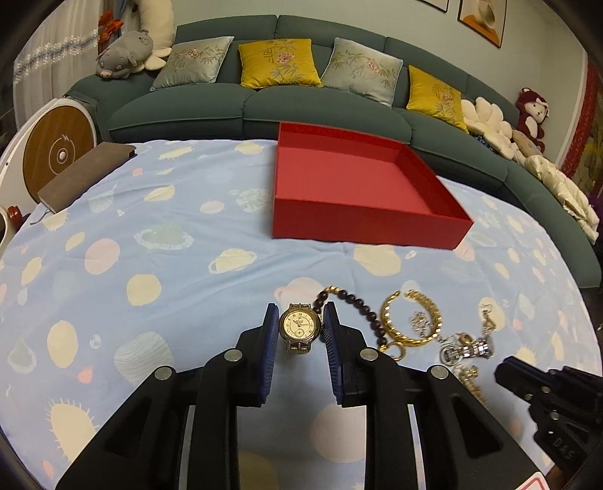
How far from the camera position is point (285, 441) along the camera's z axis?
0.114 meters

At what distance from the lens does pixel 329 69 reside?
3.263ft

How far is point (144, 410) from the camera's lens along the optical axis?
0.048m

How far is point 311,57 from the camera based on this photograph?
97.3 cm

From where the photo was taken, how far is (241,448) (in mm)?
106

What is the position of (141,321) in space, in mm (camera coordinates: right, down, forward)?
(-130, 55, 150)

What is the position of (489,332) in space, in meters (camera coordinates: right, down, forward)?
(0.206, 0.087, 0.185)

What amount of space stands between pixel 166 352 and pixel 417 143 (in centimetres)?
106.5

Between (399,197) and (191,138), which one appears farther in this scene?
(191,138)

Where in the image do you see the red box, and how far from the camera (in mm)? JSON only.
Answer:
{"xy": [358, 211], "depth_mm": 212}

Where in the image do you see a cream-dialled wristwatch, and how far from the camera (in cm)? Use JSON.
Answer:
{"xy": [300, 326], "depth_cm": 11.8}

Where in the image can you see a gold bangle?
(411,320)

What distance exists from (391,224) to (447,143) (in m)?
0.965

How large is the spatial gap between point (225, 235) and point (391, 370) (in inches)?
7.99

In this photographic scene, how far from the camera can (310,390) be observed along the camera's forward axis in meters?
0.142

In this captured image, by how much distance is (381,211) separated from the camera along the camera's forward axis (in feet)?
0.699

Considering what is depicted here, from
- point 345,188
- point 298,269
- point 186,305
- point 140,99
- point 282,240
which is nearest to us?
point 186,305

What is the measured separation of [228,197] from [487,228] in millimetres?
433

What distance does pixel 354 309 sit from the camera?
19.1 cm

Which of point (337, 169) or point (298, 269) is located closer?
point (298, 269)

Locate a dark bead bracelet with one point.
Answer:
(358, 303)
